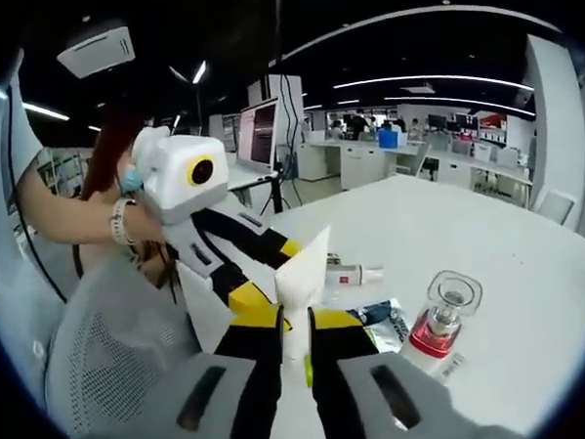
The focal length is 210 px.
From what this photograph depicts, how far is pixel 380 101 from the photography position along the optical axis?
4.252m

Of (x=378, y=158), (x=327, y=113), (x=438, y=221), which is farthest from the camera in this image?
(x=327, y=113)

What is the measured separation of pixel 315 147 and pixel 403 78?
8.753 ft

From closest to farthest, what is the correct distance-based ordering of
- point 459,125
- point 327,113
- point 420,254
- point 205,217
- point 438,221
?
point 205,217 → point 420,254 → point 438,221 → point 459,125 → point 327,113

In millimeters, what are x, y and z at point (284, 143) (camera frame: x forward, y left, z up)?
(4203, 173, 1629)

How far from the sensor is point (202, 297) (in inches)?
13.26

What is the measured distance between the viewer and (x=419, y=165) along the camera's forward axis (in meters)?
1.707

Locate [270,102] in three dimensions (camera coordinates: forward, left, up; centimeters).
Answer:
(58.5, 7.4, 37.6)

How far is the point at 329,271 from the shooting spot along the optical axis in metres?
0.345

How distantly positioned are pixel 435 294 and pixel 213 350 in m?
0.278

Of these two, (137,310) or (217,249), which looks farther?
(137,310)

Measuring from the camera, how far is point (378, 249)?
42.9 centimetres

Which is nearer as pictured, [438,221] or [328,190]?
[438,221]

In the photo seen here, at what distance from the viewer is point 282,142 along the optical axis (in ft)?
13.782

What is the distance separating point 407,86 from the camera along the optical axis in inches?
138.57

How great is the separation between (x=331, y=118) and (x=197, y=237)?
17.788ft

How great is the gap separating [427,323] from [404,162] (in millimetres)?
2770

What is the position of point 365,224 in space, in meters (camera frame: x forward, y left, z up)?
(0.551, -0.204, -0.014)

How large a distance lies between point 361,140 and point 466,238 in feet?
12.721

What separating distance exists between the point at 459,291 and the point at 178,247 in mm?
208

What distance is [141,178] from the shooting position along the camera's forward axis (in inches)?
5.59

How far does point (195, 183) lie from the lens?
15.4 cm

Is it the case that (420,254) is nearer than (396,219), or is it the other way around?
(420,254)
